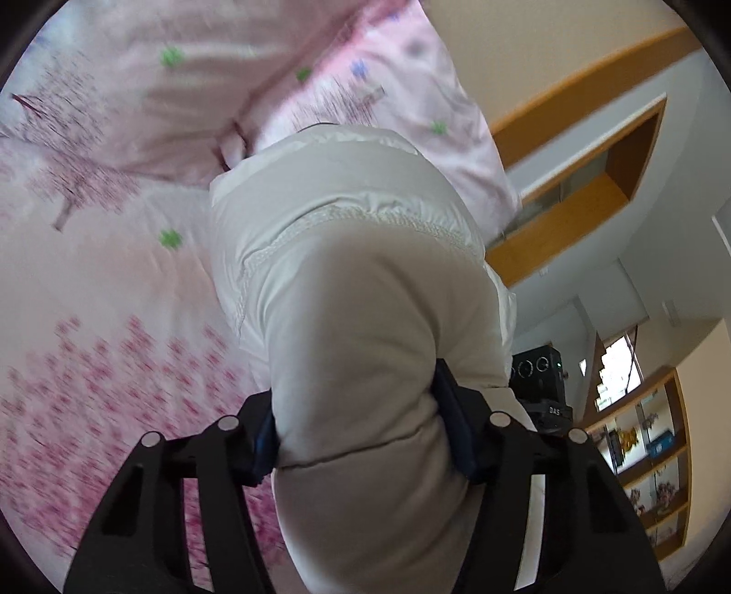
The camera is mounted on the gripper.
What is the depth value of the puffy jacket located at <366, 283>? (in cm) 9.4 centimeters
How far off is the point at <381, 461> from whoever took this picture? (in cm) 7.6 centimeters
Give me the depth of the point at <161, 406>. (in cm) 13.8 centimeters
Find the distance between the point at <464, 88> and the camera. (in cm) 39.9 centimeters
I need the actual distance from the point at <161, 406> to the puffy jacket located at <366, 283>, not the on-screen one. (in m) 0.161 meters
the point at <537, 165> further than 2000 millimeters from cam no
